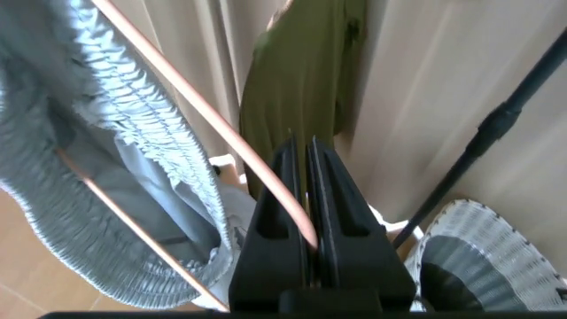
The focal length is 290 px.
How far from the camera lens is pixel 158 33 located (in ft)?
2.672

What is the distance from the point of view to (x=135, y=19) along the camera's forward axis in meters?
0.805

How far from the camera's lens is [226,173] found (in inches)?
49.73

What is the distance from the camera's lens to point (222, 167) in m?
1.278

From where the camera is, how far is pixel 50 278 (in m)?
1.057
